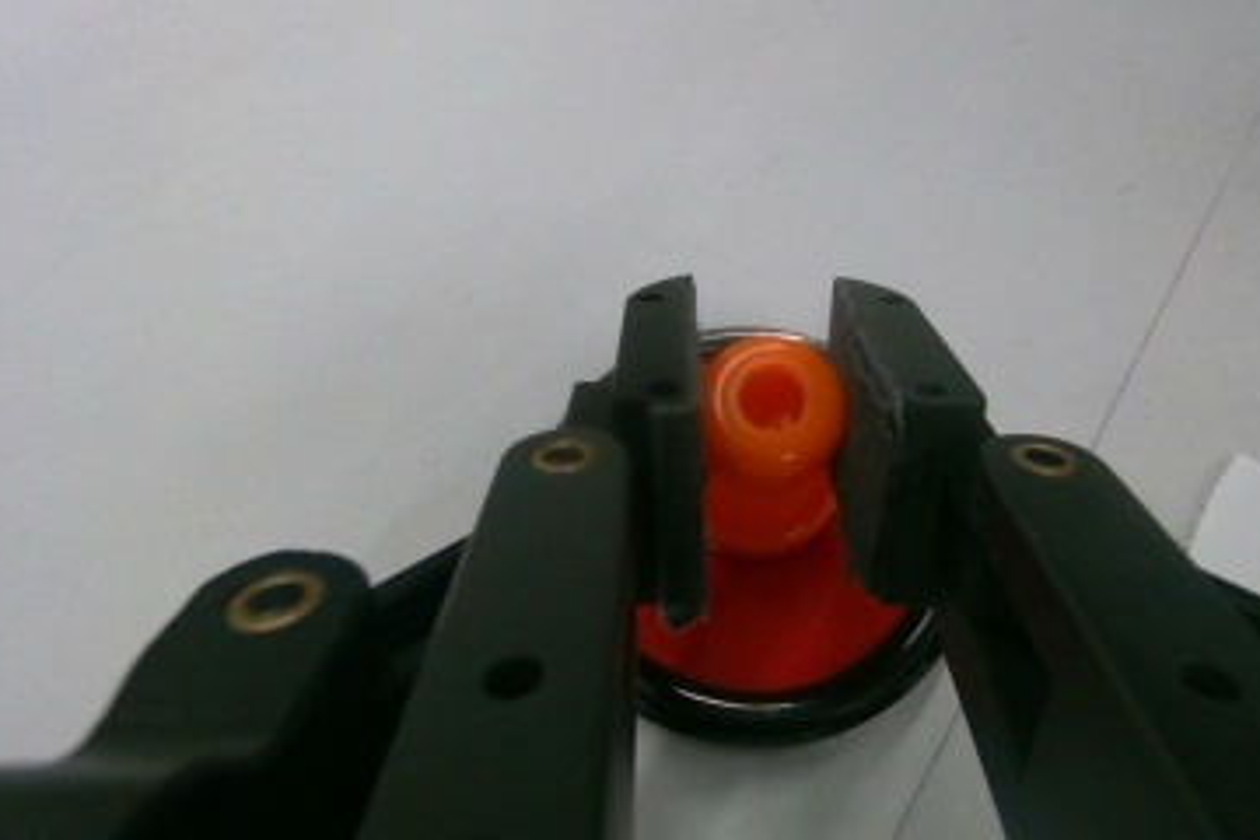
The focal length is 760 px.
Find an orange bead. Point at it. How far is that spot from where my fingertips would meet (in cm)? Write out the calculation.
Where the fingertips would meet: pixel (744, 387), depth: about 10.8 cm
Orange bead: pixel (775, 393), depth: about 10.1 cm
Ahead = object depth - fingertip depth = 10.1 - 10.8 = -0.7 cm
Right of the fingertips: about 0.4 cm
Down from the fingertips: about 0.1 cm
Distance = sqrt(ahead^2 + right^2 + down^2) = sqrt((-0.7)^2 + 0.4^2 + 0.1^2) = 0.8 cm
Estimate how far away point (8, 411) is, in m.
0.136
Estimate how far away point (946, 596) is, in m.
0.084
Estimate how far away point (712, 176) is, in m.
0.169
